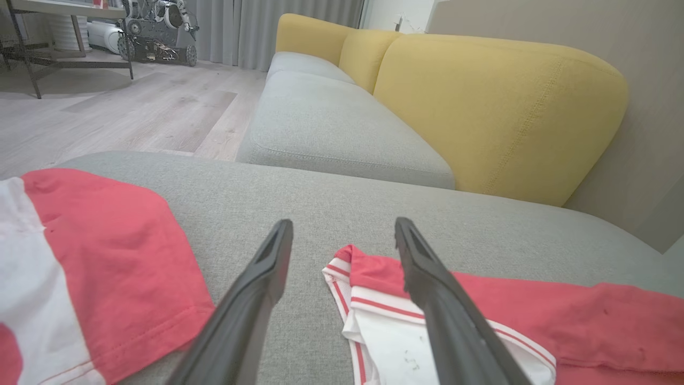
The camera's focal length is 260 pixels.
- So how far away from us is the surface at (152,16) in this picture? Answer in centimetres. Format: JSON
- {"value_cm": 246}
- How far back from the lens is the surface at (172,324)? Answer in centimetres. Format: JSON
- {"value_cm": 16}
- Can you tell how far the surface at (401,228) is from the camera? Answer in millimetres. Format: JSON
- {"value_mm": 98}
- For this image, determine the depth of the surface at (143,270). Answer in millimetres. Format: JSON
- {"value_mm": 165}
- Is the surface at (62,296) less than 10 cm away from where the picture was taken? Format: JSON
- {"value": false}
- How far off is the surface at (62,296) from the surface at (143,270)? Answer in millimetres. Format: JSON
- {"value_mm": 41}
